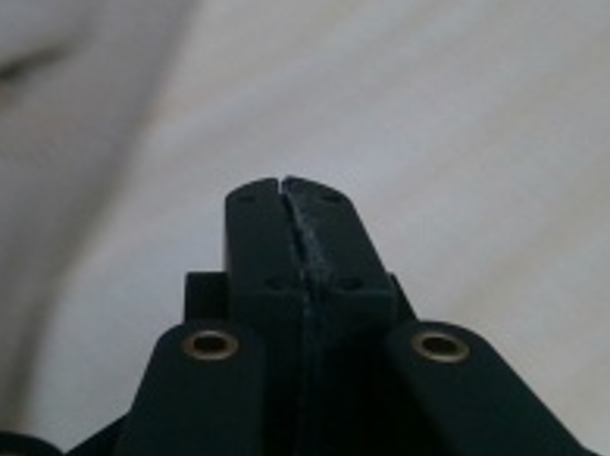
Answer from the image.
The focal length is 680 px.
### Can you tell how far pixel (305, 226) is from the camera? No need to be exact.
The distance between the lens and pixel (305, 226) is 93 millimetres.

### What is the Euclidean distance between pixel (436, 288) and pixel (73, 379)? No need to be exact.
From pixel (436, 288) to pixel (73, 379) it is 82 millimetres.

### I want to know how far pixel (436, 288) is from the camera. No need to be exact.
The z-distance from the camera to pixel (436, 288) is 159 millimetres.

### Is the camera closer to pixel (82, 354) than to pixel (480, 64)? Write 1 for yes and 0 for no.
1

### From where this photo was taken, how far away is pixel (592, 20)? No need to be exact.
From the lens, pixel (592, 20) is about 211 millimetres away.

